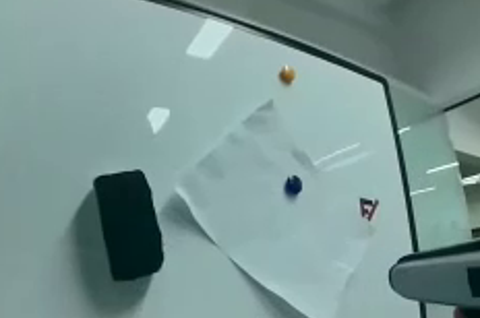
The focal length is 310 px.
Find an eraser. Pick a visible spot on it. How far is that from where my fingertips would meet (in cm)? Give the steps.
Where the fingertips would meet: pixel (290, 316), depth ≈ 11.0 cm
Eraser: pixel (127, 226), depth ≈ 30.2 cm
Ahead = object depth - fingertip depth = 30.2 - 11.0 = 19.2 cm
Right of the fingertips ≈ -15.3 cm
Down from the fingertips ≈ 0.1 cm
Distance = sqrt(ahead^2 + right^2 + down^2) = sqrt(19.2^2 + (-15.3)^2 + 0.1^2) = 24.6 cm
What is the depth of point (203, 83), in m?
0.44
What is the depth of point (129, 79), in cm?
37.4
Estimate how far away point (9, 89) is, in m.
0.29
